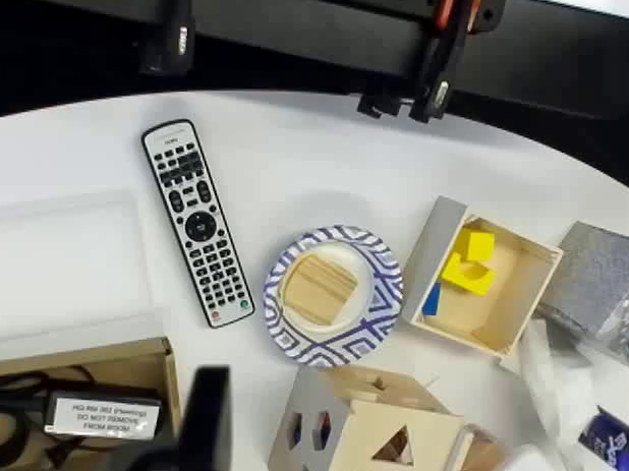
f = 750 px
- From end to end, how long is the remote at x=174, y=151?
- 205mm.
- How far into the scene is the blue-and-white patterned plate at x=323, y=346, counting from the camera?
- 792mm.
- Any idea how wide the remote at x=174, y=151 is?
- 49mm.
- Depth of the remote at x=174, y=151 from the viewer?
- 683mm.
